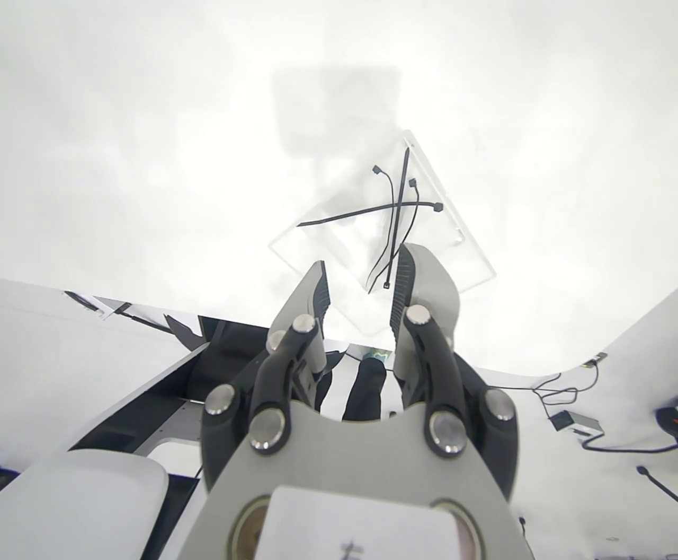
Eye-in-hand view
Estimate depth: the spot at 524,399.
Answer:
It's roughly 139.2 cm from the lens.
Please identify which of the spot at 184,359 and the spot at 483,123 is nearest the camera.
Answer:
The spot at 483,123 is closest.
So how far is the spot at 186,35 from the spot at 576,228?
Answer:
About 25.0 cm.
In this image, which is closer: the spot at 576,228 or the spot at 524,73?
Answer:
The spot at 524,73 is nearer the lens.
